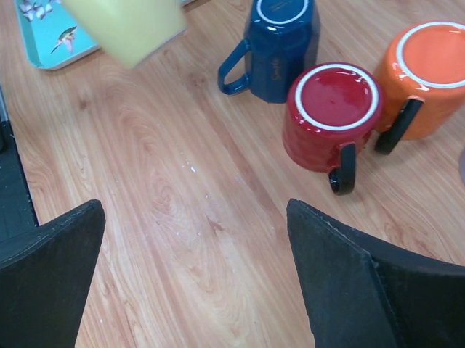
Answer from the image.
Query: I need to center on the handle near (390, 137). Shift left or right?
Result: Right
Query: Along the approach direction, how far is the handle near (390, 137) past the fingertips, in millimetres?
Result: Approx. 131 millimetres
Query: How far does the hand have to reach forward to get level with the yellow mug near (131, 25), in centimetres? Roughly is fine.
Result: Approx. 13 centimetres
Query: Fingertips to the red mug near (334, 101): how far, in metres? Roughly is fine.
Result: Approx. 0.20 metres
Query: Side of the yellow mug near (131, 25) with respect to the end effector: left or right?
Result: Left
